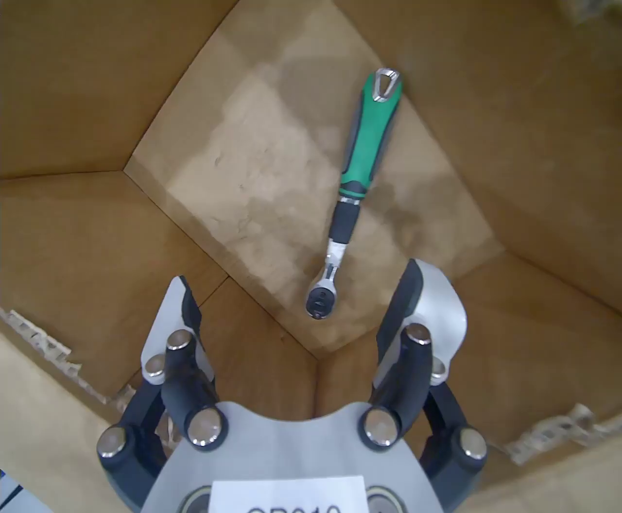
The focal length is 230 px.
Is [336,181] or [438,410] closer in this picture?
[438,410]

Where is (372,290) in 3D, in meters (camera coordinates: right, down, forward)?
(0.070, 0.029, 0.236)

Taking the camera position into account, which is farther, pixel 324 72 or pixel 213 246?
pixel 213 246

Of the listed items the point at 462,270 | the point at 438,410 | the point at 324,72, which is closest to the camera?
the point at 438,410

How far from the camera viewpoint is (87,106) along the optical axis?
5.50 inches

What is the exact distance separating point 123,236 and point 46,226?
46 mm

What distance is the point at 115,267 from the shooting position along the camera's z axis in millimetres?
160

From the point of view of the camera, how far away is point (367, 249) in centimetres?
22.1

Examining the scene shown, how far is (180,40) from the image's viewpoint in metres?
0.150

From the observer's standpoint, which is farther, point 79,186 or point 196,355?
point 79,186

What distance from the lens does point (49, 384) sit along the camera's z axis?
0.107 metres

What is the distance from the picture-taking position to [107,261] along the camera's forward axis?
15.8cm

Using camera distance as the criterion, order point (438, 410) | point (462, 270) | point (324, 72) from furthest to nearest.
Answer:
1. point (462, 270)
2. point (324, 72)
3. point (438, 410)

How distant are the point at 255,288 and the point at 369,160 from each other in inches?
6.56

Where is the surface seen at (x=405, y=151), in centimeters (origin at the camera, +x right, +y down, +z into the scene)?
(8.2, -8.9, 18.3)

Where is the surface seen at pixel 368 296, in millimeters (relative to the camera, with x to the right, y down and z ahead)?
(66, 36, 239)

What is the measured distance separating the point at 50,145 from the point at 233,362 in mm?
200

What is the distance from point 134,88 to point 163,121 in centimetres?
3.9

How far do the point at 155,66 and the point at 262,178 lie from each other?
109 mm

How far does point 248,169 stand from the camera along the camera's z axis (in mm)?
204

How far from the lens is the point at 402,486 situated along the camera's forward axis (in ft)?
0.169

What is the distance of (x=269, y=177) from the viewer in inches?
8.04

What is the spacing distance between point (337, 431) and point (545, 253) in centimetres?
18.6
